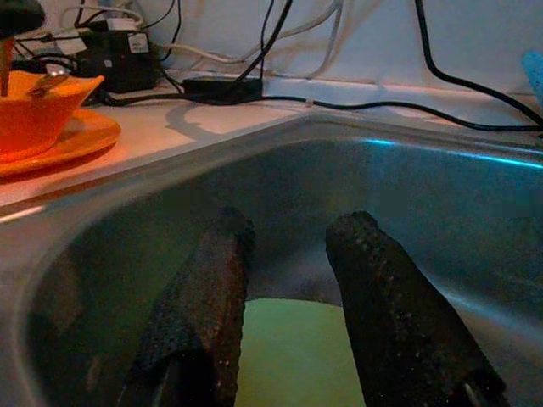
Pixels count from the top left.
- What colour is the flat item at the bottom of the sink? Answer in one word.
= green
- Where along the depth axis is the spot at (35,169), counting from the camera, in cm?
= 26.1
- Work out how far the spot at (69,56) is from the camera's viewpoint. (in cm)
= 61.4
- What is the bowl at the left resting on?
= an orange plate
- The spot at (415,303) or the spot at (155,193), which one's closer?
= spot at (415,303)
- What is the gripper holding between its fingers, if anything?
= nothing
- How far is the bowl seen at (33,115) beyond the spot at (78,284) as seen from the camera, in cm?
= 6.5
